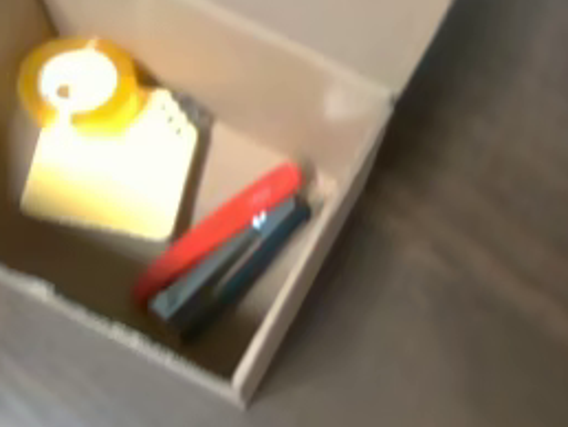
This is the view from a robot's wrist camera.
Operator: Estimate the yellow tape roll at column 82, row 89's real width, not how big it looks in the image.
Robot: 5.8 cm
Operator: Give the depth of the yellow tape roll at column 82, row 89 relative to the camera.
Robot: 35.8 cm
